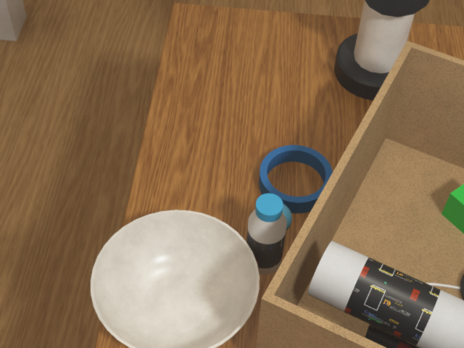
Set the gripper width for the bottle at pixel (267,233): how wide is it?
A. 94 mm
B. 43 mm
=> B
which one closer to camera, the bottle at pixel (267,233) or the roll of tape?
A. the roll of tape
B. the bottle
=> B
